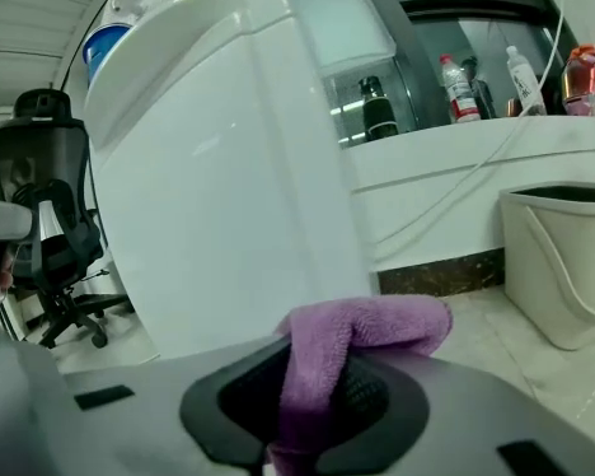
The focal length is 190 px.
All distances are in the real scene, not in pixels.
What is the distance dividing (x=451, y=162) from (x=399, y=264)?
0.822 ft

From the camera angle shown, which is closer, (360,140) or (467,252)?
(467,252)

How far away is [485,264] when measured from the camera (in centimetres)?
30.7

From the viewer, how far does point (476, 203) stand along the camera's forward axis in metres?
0.300

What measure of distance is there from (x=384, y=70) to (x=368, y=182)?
22.34 inches

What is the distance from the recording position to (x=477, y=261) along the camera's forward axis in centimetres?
31.6

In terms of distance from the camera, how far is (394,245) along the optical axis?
400 mm

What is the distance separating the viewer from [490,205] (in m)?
0.286

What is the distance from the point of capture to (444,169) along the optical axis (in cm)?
32.1

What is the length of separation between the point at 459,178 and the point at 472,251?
15.8 cm

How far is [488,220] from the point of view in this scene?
0.957 feet

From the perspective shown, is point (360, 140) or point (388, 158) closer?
point (388, 158)

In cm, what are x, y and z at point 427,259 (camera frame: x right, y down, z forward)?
(28.7, 4.7, 36.9)

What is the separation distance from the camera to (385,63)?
21.24 inches

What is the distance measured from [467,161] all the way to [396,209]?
0.614 ft

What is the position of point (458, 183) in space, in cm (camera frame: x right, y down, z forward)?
(33.0, -11.2, 31.2)
